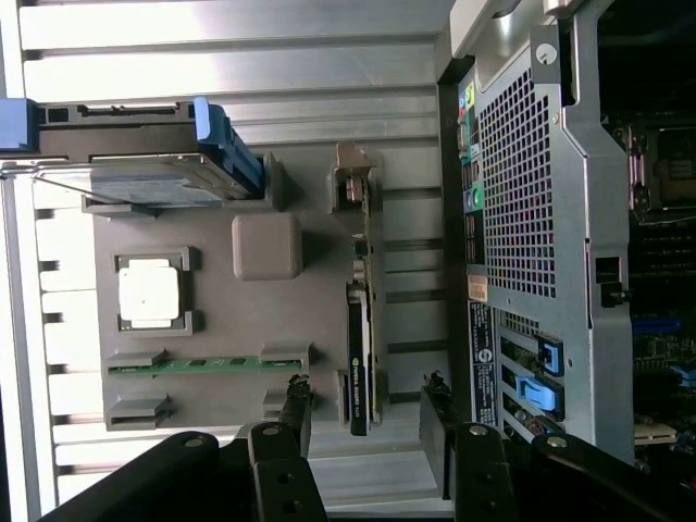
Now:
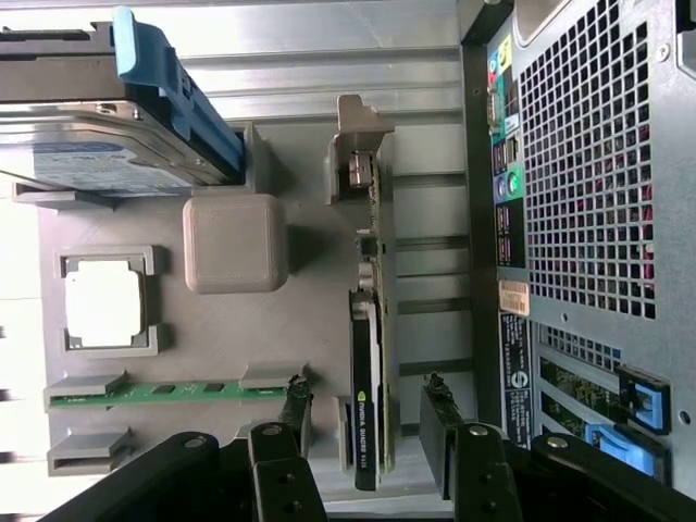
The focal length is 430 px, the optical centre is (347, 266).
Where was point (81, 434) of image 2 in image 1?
[128, 399]
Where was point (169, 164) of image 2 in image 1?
[211, 186]
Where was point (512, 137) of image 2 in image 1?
[475, 161]
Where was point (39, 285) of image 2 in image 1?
[94, 279]
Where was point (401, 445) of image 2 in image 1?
[390, 411]
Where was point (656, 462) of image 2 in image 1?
[555, 396]
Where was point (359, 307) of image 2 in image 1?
[353, 294]
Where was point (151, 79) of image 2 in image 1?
[215, 140]
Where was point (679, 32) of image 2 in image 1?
[563, 106]
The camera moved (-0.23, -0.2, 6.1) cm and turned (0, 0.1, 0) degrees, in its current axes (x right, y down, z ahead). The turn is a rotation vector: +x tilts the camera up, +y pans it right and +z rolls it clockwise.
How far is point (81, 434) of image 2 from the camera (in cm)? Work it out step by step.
Same point in image 1: (128, 399)
Lens distortion: small
Corrected for the turn = (128, 399) rotated by (0, -0.1, 0) degrees = (127, 399)
Parallax in x = 127 - 81 = 46 px
Pixels from centre = 127 - 347 = -220 px
Depth = (focal length * move right - pixels from centre * move ahead) / parallax = (430 * (-0.23) - (-220) * 6.1) / 46 = (-98.9 - (-1342)) / 46 = 1243.1 / 46 = 27.0 cm
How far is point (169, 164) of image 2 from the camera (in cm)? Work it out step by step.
Same point in image 1: (211, 186)
Lens distortion: small
Corrected for the turn = (211, 186) rotated by (0, -0.1, 0) degrees = (210, 186)
Parallax in x = 210 - 169 = 41 px
Pixels from centre = 210 - 347 = -137 px
Depth = (focal length * move right - pixels from centre * move ahead) / parallax = (430 * (-0.23) - (-137) * 6.1) / 41 = (-98.9 - (-835.7)) / 41 = 736.8 / 41 = 18.0 cm
